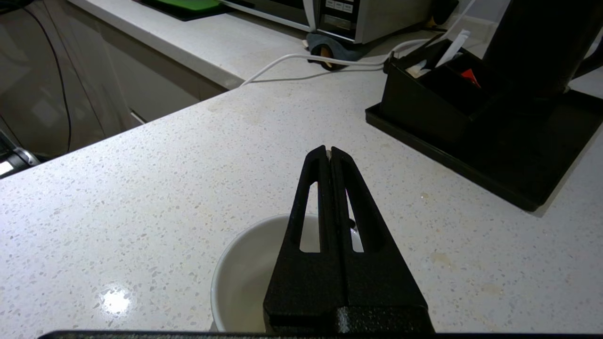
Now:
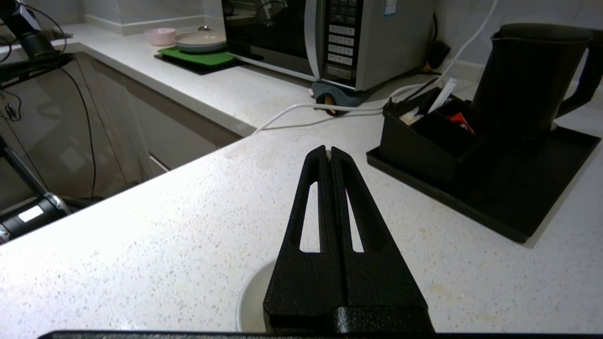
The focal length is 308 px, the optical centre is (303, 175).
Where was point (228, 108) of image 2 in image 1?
[213, 57]
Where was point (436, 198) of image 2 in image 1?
[440, 161]
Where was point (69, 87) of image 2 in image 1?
[36, 31]
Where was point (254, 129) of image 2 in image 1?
[242, 81]
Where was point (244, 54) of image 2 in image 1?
[233, 1]
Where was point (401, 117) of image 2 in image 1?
[407, 70]
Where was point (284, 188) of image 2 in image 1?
[274, 145]
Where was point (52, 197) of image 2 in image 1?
[22, 152]
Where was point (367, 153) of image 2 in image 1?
[366, 110]
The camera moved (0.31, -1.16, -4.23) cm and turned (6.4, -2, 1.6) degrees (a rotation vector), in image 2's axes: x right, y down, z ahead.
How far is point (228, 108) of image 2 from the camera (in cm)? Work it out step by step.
Match in image 1: (213, 57)
Lens distortion: small
Without the rotation = (213, 57) rotated by (-6.4, 2, -1.6) degrees = (225, 98)
Parallax in y = 98 - 108 = -10 px
Pixels from centre = 98 - 175 = -77 px
Depth = (focal length * move down - pixels from centre * move ahead) / parallax = (308 * (-1.16) - (-77) * (-4.23)) / (-10) = (-357.28 - 325.71) / (-10) = -682.99 / (-10) = 68.3 cm
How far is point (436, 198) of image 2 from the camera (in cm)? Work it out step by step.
Match in image 1: (440, 161)
Lens distortion: small
Without the rotation = (440, 161) rotated by (-6.4, 2, -1.6) degrees = (453, 191)
Parallax in x = 453 - 436 = 17 px
Pixels from centre = 453 - 303 = 150 px
Depth = (focal length * move right - pixels from centre * move ahead) / parallax = (308 * 0.31 - 150 * (-4.23)) / 17 = (95.48 - (-634.5)) / 17 = 729.98 / 17 = 42.9 cm
